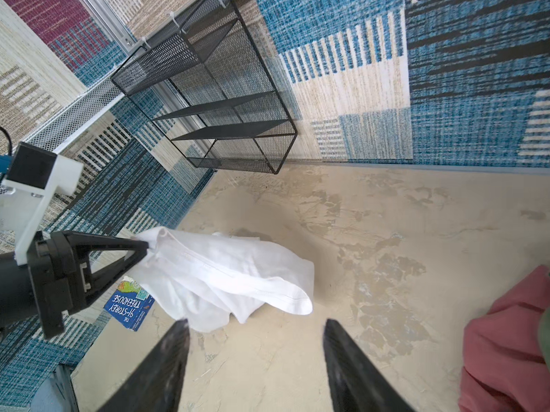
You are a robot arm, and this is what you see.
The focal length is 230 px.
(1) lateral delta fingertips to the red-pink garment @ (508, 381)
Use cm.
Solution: Right by 23.8 centimetres.
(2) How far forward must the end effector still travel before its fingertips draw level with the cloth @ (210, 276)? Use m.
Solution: Approximately 0.178 metres.
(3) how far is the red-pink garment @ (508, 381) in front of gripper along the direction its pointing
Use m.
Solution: Approximately 0.059 metres.
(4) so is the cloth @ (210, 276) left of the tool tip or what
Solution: Yes.
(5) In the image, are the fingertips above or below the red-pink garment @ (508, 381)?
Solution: Above.
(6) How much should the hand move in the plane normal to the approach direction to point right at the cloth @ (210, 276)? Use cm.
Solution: Left by 5.9 centimetres, down by 13.8 centimetres.
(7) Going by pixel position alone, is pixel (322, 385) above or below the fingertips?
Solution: Below.
